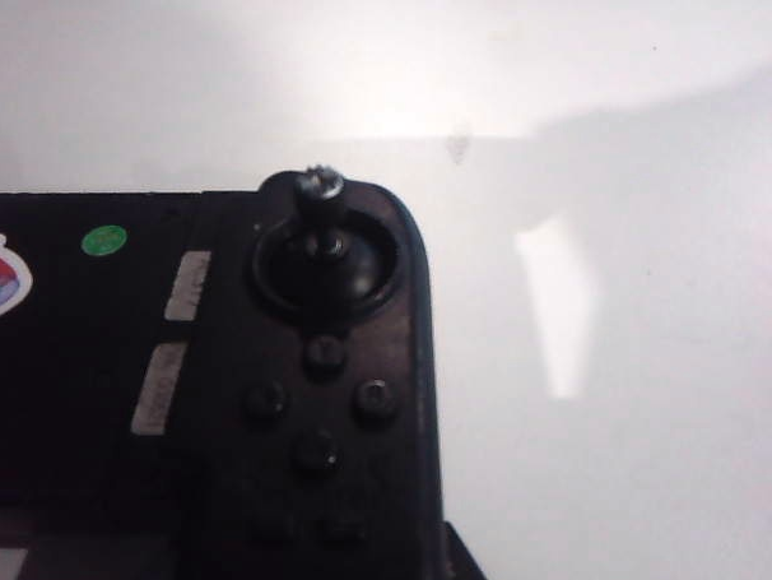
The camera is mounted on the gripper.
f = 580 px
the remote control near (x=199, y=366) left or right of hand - Left.
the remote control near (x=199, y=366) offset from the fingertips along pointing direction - 1.3 cm.
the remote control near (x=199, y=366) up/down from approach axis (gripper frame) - Up by 2.3 cm.
